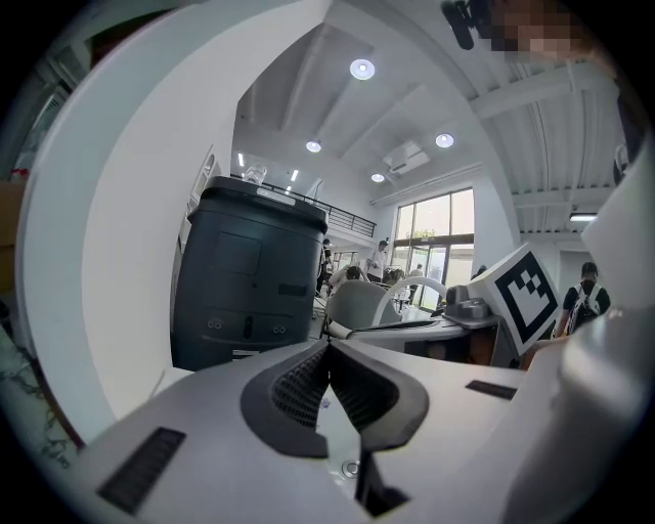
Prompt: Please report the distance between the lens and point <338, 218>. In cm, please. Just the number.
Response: 648

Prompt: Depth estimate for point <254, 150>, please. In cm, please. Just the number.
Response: 487

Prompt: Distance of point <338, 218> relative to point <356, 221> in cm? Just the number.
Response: 91

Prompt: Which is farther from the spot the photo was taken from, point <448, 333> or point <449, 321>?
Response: point <449, 321>

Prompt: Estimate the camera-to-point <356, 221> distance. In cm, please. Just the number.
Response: 678

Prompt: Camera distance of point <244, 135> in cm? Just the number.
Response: 439

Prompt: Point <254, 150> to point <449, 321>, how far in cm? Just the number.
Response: 709

